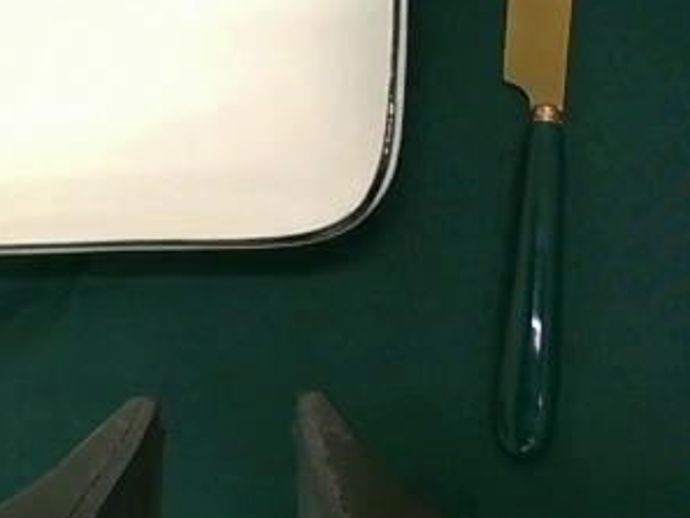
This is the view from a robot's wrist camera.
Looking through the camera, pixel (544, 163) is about 23.2 cm away.
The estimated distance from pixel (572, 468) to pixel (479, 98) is 9.6 cm.
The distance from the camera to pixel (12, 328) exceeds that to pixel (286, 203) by 5.9 cm.
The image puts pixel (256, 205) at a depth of 23.8 cm.
